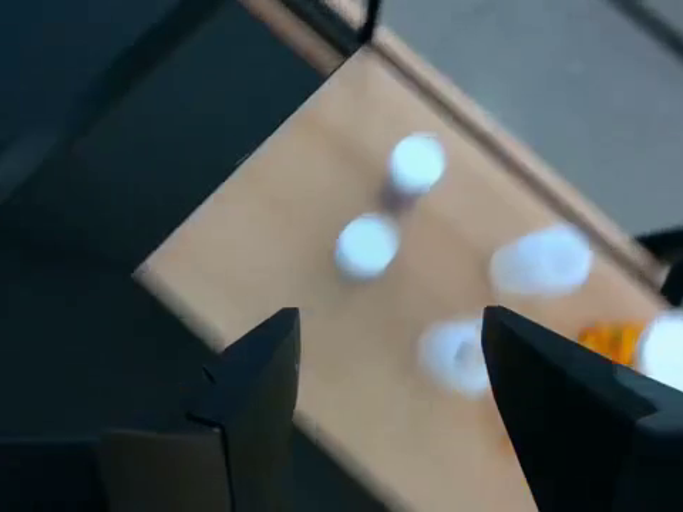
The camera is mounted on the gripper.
How much extra distance from the camera does point (148, 206) have compared with point (288, 357), in m? Roughly is fine.
=> It's 0.23 m farther away.
In this picture, how far from the camera is point (460, 40), in m? Roughly is fine.
=> Estimated at 1.27 m.
Please verify whether the lens is less than 0.1 m from point (236, 312). (yes/no)
=> No.
What's the distance to point (12, 434) from the camera position, in m? Roughly is fine.
=> I'd say 0.30 m.
depth from camera for point (228, 44)
(in m) Roughly is fine.
=> I'd estimate 0.34 m.
Give me the depth of point (100, 167). (in m) Roughly is fine.
=> Somewhere near 0.32 m.
